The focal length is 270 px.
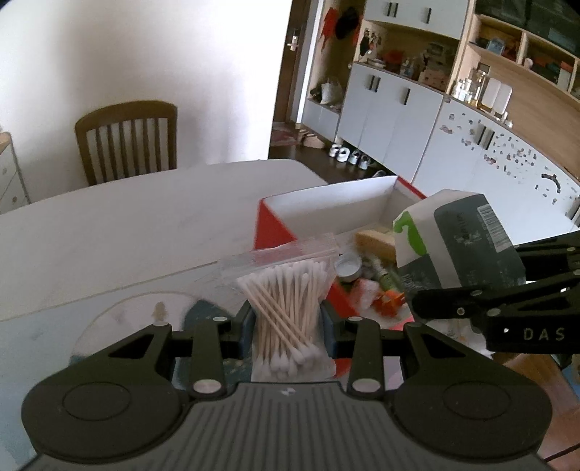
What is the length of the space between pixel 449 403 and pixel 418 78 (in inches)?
96.90

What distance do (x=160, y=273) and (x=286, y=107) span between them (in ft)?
10.198

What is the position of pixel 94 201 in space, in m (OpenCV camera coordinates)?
(-0.379, -0.080, 0.433)

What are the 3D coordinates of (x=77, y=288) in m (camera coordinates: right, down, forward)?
(-0.297, 0.066, 0.297)

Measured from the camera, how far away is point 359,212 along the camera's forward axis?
45.8 centimetres

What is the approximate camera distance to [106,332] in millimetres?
264

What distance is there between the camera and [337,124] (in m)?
2.503

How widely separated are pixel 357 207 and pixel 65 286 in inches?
18.95

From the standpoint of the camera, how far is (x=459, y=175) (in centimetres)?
158.0

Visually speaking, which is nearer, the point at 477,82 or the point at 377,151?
the point at 477,82

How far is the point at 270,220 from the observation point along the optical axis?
311mm

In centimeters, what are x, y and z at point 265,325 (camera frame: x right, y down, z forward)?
(-1.1, 4.4, 13.9)

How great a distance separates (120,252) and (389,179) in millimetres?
457

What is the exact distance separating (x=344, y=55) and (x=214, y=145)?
2141 millimetres

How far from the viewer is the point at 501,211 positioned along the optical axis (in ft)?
4.472

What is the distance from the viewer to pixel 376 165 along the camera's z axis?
2.408 meters

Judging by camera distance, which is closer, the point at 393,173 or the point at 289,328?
the point at 289,328

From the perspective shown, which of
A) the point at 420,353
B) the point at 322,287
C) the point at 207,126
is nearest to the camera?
the point at 420,353

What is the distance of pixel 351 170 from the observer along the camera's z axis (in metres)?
2.438

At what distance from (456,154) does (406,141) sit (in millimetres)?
462

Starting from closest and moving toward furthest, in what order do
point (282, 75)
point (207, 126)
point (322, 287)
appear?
point (322, 287)
point (207, 126)
point (282, 75)

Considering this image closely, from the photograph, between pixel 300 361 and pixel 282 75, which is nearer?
pixel 300 361

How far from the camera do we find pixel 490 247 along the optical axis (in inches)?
5.36
